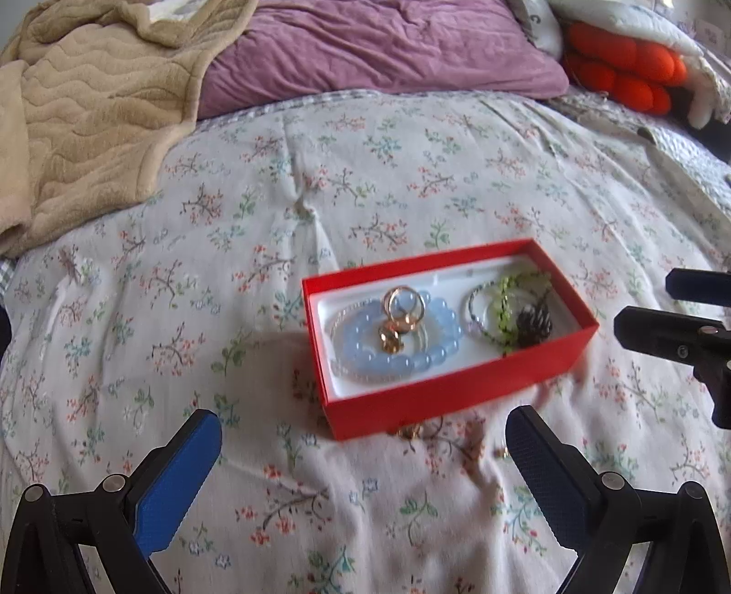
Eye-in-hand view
**Question:** In three-dimensional space, how far apart are the spot at pixel (204, 308) and the sheet at (229, 456)?
[A] 556 millimetres [B] 134 millimetres [C] 273 millimetres [D] 1133 millimetres
**Answer:** B

**Question:** Let me check the distance from the spot at pixel (532, 325) to the spot at pixel (262, 132).
[A] 210 millimetres [B] 406 millimetres [C] 109 millimetres [D] 56 millimetres
**Answer:** B

**Question:** Check: the spot at pixel (128, 214) nearer than 500 millimetres to camera?
[A] Yes [B] No
**Answer:** A

